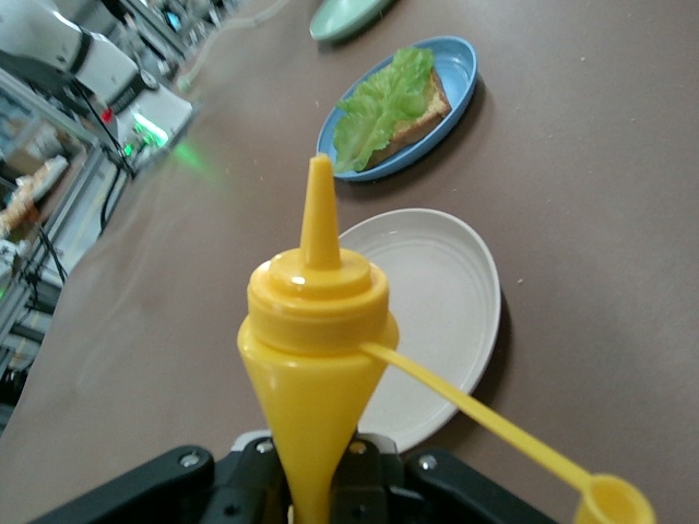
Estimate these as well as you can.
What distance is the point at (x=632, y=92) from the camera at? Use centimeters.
30.7cm
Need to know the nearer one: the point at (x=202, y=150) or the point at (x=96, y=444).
the point at (x=96, y=444)
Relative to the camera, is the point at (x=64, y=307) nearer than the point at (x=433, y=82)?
no
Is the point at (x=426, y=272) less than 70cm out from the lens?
yes
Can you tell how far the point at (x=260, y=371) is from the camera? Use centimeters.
10.3cm
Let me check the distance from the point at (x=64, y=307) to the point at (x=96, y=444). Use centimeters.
45.2cm
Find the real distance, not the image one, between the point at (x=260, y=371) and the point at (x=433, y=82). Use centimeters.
39.7cm
